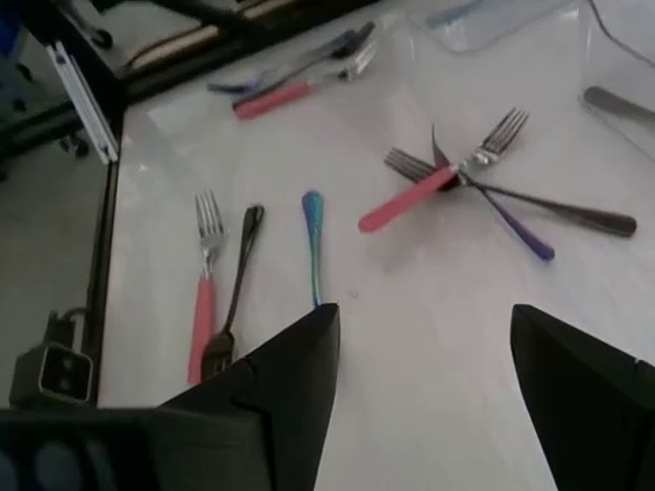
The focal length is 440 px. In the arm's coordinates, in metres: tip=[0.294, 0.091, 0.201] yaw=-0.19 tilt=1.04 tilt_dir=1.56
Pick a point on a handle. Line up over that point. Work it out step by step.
Handle: pixel (382, 216)
Going straight down, the gripper lands at: (501, 478)
Error right in the picture ≈ -0.063 m
Error up in the picture ≈ 0.190 m
Picture right, in the arm's axes = (cos(yaw), sin(yaw)) = (cos(-0.19), sin(-0.19)) = (0.982, -0.189)
Picture up, in the arm's axes = (-sin(yaw), cos(yaw)) = (0.189, 0.982)
Move = error right * picture right + error up * picture up = -0.063 * (0.982, -0.189) + 0.190 * (0.189, 0.982) = (-0.026, 0.198) m
Goal = tip + move = (0.294, 0.091) + (-0.026, 0.198) = (0.268, 0.289) m
Distance to move = sqrt((-0.026)^2 + 0.198^2) = 0.200 m
Lined up already (within 0.02 m)? 0.200 >= 0.02, so no
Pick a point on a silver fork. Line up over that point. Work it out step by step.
Silver fork: pixel (487, 152)
Going straight down, the gripper lands at: (501, 478)
Error right in the picture ≈ 0.031 m (measured parallel to the ground, though from here the point appears left of the landing spot)
Error up in the picture ≈ 0.274 m
Picture right, in the arm's axes = (cos(yaw), sin(yaw)) = (cos(-0.19), sin(-0.19)) = (0.982, -0.189)
Picture up, in the arm's axes = (-sin(yaw), cos(yaw)) = (0.189, 0.982)
Move = error right * picture right + error up * picture up = 0.031 * (0.982, -0.189) + 0.274 * (0.189, 0.982) = (0.082, 0.263) m
Goal = tip + move = (0.294, 0.091) + (0.082, 0.263) = (0.376, 0.354) m
Distance to move = sqrt(0.082^2 + 0.263^2) = 0.275 m
Lined up already (within 0.02 m)? 0.275 >= 0.02, so no
